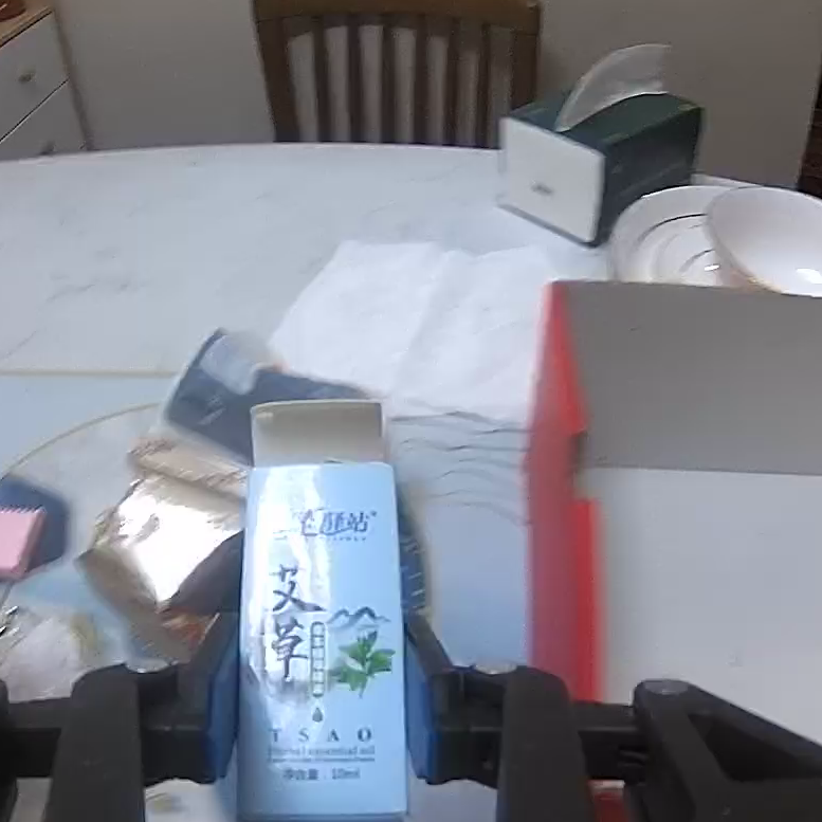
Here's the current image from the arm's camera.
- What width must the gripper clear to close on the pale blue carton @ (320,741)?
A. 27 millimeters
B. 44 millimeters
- A
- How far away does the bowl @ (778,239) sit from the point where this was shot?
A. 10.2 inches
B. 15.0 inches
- B
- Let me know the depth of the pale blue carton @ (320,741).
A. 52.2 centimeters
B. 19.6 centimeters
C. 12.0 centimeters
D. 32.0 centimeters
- C
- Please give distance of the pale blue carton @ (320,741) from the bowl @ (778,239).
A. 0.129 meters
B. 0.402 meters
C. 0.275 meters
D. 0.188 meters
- B
